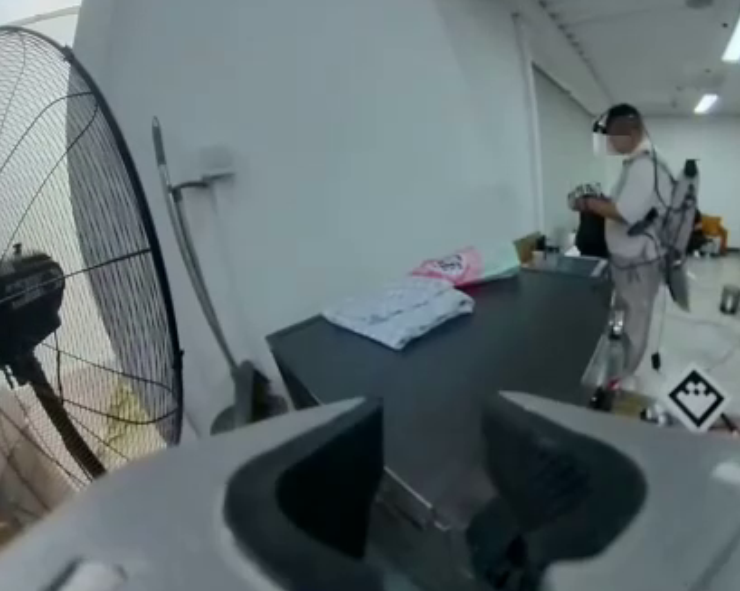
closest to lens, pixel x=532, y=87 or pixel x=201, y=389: Pixel x=201, y=389
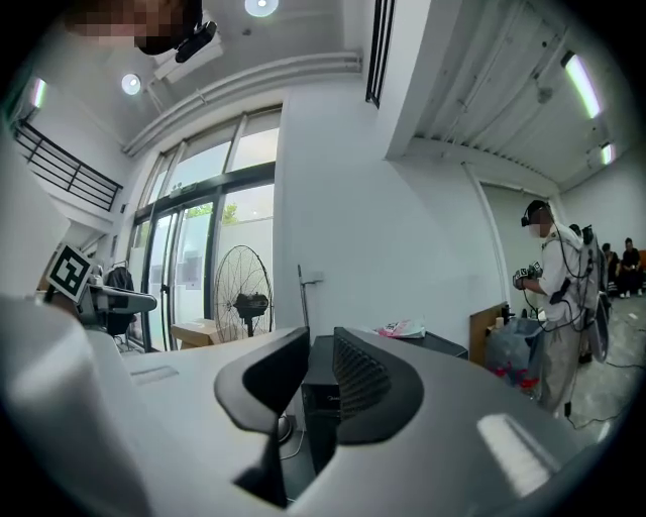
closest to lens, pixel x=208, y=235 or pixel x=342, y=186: Pixel x=342, y=186
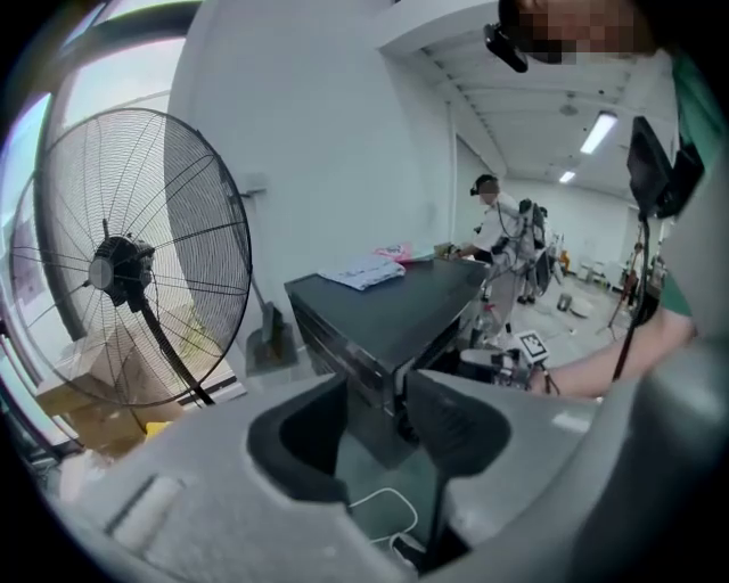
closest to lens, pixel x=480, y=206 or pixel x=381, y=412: Pixel x=381, y=412
